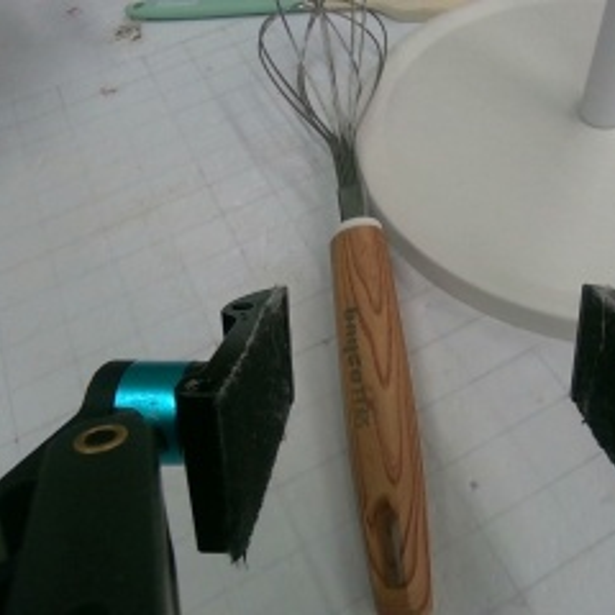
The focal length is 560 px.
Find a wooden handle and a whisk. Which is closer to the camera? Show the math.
Wooden handle: at (375, 370), depth ≈ 16.6 cm
Whisk: at (321, 44), depth ≈ 29.7 cm
Compare the depths: 16.6 < 29.7
Closer to the camera: wooden handle
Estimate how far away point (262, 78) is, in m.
0.285
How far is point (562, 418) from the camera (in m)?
0.173
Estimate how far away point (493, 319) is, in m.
0.195
